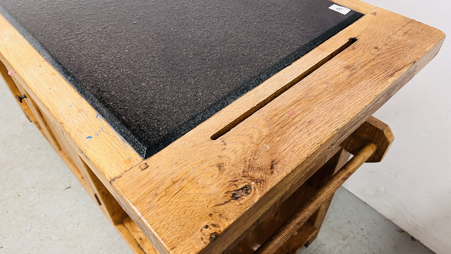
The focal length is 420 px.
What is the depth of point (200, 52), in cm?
77.7
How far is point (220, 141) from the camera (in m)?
0.621
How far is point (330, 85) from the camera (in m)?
0.692
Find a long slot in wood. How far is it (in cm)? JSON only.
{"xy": [280, 91], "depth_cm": 69.9}
